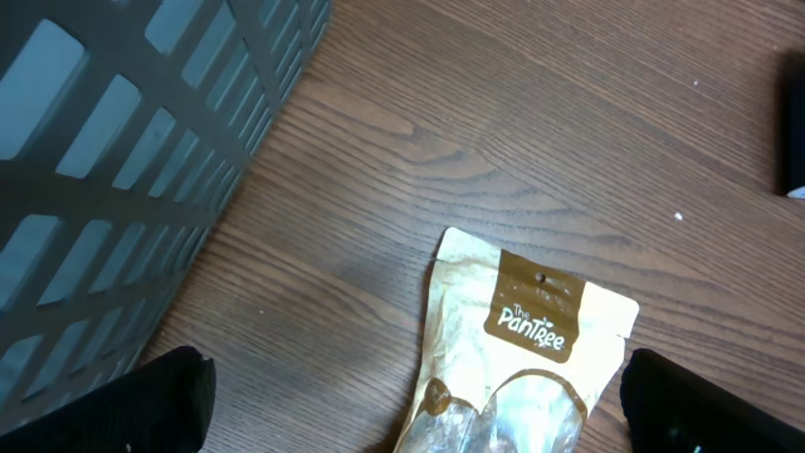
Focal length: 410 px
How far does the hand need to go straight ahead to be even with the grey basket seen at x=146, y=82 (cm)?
5
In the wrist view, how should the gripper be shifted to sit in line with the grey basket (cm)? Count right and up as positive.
[-7, 6]
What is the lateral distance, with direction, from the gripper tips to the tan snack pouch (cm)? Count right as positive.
9
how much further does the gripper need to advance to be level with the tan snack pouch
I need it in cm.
15
